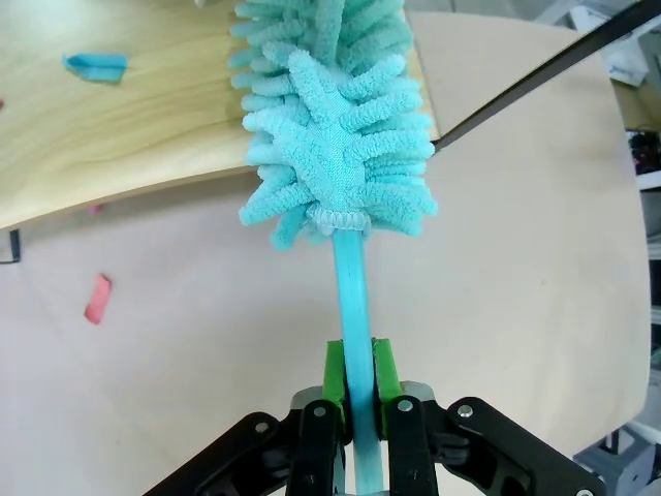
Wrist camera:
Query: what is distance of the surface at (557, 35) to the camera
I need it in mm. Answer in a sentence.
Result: The surface at (557, 35) sits 398 mm from the camera.
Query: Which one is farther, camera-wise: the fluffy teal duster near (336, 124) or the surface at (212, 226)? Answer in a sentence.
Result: From the camera's viewpoint, the farther of the fluffy teal duster near (336, 124) and the surface at (212, 226) is the surface at (212, 226).
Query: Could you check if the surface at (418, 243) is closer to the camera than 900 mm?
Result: Yep.
